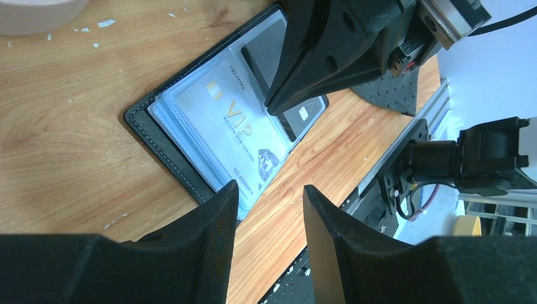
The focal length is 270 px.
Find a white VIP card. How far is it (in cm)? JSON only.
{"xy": [226, 115], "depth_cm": 18.0}
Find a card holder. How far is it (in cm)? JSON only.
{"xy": [140, 120], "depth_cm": 14.6}
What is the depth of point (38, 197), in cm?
12.1
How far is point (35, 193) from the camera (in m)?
0.120
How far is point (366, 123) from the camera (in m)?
0.339
